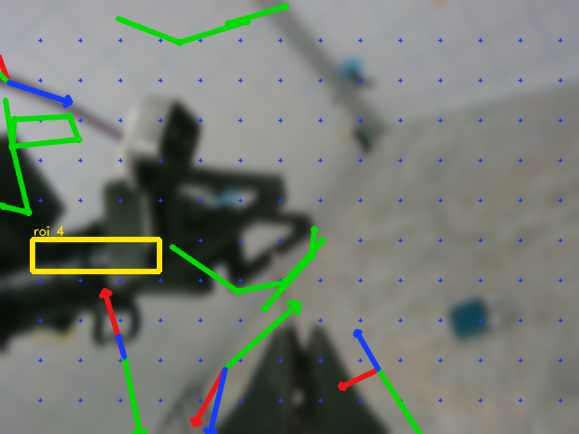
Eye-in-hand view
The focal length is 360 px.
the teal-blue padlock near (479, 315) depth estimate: 37 cm.
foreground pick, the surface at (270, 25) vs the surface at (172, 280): The surface at (172, 280).
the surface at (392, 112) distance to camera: 84 cm.
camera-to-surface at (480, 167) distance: 53 cm.
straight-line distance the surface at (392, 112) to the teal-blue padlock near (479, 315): 59 cm.
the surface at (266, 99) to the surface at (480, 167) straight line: 46 cm.
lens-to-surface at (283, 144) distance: 81 cm.
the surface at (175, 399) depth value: 72 cm.
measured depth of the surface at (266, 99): 78 cm.
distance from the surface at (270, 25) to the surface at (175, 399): 82 cm.
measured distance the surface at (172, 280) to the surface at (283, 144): 66 cm.
